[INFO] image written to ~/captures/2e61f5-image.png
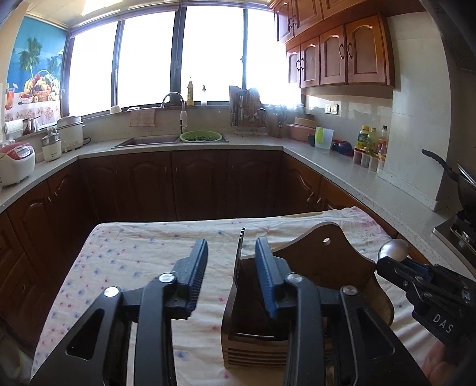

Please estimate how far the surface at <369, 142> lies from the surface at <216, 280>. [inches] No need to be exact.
46 inches
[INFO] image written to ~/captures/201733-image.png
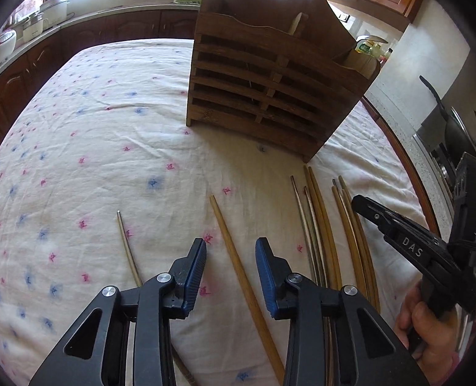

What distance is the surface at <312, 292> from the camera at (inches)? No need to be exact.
3 inches
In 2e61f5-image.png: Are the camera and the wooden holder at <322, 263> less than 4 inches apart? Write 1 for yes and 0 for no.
0
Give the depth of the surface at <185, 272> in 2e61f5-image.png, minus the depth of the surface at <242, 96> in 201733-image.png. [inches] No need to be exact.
-3 inches
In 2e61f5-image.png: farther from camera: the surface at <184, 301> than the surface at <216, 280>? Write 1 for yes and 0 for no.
0
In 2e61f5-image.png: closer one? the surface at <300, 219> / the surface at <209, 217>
the surface at <300, 219>
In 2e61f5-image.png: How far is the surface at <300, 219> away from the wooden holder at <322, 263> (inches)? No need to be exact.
13 inches
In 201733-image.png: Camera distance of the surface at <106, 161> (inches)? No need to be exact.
5 inches
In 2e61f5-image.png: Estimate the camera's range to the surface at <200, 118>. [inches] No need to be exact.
59 inches
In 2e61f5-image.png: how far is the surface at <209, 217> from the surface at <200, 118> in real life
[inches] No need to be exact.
33 inches
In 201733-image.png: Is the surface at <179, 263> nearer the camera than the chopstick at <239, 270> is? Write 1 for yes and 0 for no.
1
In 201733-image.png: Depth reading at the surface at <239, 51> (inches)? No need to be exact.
4 inches
